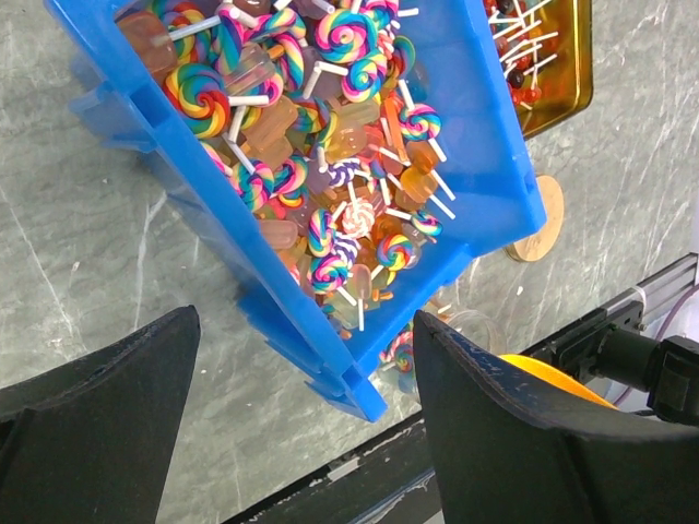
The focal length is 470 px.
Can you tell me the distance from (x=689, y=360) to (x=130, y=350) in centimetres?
57.6

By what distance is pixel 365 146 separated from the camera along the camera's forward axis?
0.876ft

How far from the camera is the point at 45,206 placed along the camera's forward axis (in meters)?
0.217

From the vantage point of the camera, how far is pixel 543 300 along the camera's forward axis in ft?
1.672

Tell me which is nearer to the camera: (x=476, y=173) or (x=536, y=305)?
(x=476, y=173)

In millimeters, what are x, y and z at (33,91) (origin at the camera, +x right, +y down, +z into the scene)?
(-144, -78, 205)

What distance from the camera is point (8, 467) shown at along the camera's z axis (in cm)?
5.8

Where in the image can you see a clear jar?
(474, 328)

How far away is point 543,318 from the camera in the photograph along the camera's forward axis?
51.7cm

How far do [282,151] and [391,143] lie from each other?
0.069 meters

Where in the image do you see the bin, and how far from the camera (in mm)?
(474, 164), 266 mm

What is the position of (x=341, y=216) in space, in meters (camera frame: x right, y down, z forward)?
(-0.005, -0.027, 0.287)

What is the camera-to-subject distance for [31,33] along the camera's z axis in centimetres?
20.0

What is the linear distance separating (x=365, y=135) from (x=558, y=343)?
404 millimetres

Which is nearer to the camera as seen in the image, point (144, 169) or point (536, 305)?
point (144, 169)

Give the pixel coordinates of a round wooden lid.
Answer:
[551, 227]

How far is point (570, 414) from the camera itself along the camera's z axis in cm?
7.5

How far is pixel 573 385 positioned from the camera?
1.163 ft

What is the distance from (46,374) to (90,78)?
0.182 metres

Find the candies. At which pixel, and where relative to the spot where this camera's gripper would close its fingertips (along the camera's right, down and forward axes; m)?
[320,142], offset (0.000, -0.078, 0.086)

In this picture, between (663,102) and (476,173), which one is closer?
(476,173)
